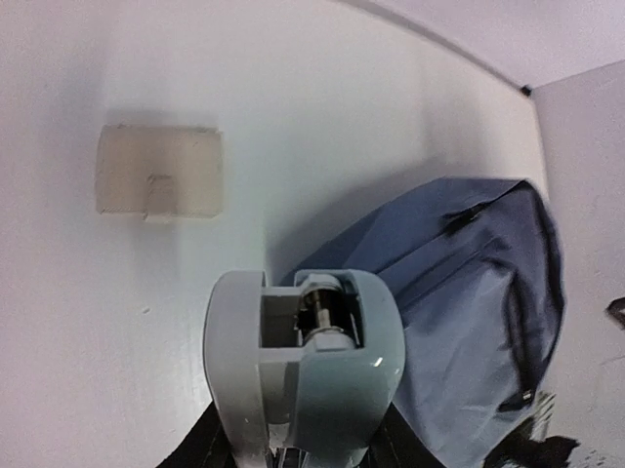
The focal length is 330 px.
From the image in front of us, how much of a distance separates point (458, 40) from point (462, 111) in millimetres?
163

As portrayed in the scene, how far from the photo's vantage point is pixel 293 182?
0.321m

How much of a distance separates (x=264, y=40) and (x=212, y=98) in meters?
0.095

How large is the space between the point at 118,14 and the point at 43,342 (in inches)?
12.22

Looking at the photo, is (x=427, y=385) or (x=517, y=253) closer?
(x=427, y=385)

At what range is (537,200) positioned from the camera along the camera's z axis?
0.383 meters

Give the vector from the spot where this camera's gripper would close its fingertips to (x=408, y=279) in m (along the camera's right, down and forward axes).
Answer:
(0.084, -0.011, 0.162)

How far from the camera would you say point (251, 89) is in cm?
30.6

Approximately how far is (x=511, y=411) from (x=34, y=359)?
18.71 inches

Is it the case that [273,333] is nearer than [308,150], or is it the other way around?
[273,333]

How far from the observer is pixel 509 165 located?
1.716ft

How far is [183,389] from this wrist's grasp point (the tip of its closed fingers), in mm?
218

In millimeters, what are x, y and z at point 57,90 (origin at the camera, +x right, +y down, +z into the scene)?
(-218, -122, 220)

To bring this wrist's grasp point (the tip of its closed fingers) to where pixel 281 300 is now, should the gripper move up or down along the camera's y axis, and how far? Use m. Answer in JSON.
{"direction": "up", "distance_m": 0.037}

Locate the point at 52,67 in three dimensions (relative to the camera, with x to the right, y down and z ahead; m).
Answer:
(-0.228, -0.145, 0.217)

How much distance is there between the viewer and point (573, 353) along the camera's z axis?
54.0 cm

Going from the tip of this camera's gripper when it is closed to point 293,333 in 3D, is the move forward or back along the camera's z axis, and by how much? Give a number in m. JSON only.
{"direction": "back", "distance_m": 0.024}

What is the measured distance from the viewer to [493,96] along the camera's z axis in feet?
1.717

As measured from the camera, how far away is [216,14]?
0.292 meters

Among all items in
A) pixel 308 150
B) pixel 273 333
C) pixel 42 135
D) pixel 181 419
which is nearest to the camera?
pixel 273 333

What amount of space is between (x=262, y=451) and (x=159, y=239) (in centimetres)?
23.1

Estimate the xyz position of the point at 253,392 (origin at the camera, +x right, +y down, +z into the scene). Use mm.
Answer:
(-9, 30, 55)

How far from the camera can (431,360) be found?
22.6 centimetres

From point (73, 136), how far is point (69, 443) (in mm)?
273

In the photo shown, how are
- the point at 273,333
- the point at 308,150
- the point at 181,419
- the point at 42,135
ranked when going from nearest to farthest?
1. the point at 273,333
2. the point at 42,135
3. the point at 181,419
4. the point at 308,150

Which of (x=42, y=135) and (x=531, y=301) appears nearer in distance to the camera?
(x=42, y=135)

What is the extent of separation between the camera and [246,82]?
0.999 feet
